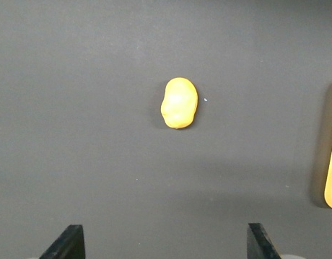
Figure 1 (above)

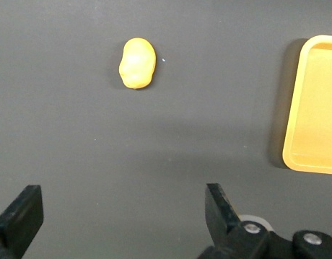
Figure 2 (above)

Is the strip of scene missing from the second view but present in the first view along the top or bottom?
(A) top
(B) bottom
A
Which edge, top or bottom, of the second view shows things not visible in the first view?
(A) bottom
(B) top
A
